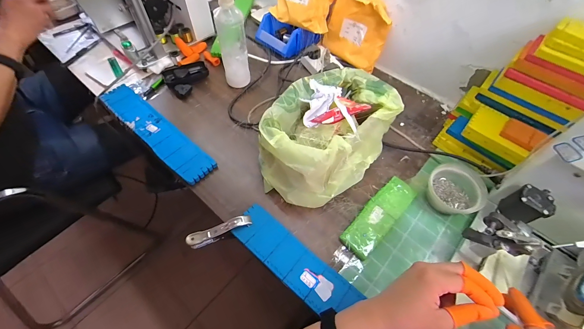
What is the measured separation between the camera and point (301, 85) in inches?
20.59

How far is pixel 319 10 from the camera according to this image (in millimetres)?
676

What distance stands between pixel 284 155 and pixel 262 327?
927 millimetres

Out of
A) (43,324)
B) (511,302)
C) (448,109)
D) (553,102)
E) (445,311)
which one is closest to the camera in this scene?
(445,311)

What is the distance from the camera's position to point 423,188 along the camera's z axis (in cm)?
52.1

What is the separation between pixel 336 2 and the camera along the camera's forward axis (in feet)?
2.225

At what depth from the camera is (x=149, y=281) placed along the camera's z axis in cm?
103.2

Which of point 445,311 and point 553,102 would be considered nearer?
point 445,311

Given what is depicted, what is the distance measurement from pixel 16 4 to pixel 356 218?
2.802 ft

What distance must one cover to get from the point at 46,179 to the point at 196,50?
50.2cm

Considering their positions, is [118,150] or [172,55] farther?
[118,150]

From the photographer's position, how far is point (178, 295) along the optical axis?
1036 mm

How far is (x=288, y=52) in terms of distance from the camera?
2.336ft

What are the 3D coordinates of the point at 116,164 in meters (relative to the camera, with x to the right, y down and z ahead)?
(-0.698, -0.001, 1.032)

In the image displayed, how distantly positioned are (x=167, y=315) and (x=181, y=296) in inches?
3.00

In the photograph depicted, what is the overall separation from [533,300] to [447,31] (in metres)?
0.518

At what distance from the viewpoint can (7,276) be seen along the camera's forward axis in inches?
35.40

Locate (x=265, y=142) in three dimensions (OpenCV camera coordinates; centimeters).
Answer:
(-4.7, -3.9, 45.2)

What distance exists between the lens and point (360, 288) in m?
0.419

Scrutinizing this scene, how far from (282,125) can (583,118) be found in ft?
1.615

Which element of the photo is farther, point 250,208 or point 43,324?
point 43,324

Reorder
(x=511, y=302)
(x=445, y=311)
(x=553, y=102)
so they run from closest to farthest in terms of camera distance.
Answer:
(x=445, y=311), (x=511, y=302), (x=553, y=102)

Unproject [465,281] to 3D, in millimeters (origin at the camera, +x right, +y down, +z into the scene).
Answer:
(211, 143, 316)
